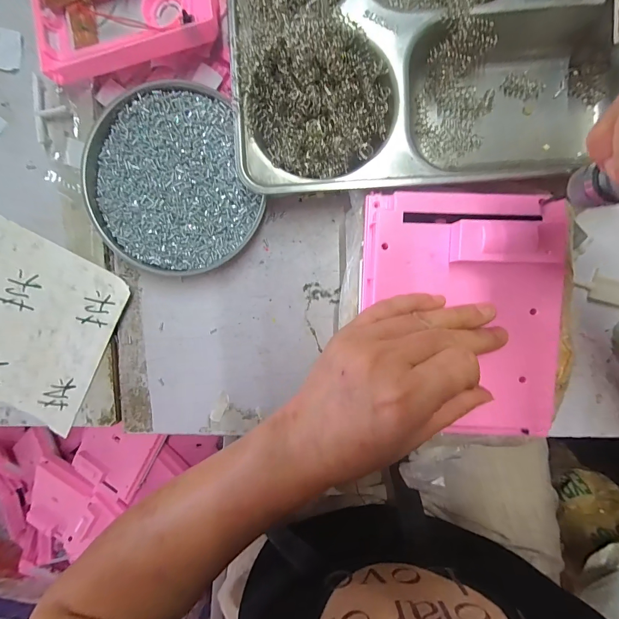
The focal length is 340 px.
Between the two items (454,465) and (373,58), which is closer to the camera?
(373,58)

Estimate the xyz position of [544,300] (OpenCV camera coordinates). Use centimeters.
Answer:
(14.9, -0.6, 21.6)

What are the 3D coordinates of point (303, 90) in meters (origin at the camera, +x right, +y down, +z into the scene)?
(-0.004, -0.145, 0.225)

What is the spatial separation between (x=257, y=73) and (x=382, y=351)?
19.6 centimetres

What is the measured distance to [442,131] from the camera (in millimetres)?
255

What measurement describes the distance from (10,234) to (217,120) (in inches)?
7.80

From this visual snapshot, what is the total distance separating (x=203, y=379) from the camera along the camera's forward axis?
29.0 centimetres

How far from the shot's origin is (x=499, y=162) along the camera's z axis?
0.250 m

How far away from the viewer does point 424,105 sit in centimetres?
25.3

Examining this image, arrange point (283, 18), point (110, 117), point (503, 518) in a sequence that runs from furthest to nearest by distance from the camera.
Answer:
point (503, 518) → point (110, 117) → point (283, 18)

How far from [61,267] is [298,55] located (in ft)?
0.786

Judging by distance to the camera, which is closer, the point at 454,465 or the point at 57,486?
the point at 454,465

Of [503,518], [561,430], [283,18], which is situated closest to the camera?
[283,18]

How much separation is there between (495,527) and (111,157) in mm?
487

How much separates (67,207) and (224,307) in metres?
0.147

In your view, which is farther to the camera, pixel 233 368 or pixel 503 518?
pixel 503 518

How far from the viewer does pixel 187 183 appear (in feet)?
0.866

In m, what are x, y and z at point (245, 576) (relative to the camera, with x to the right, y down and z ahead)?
(-0.072, 0.298, 0.380)

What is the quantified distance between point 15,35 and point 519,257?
0.399 metres

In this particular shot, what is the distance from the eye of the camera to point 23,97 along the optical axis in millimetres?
268

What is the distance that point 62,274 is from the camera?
27.6 cm

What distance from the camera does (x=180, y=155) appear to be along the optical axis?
0.854 feet

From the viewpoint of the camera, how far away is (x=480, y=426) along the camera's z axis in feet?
0.736
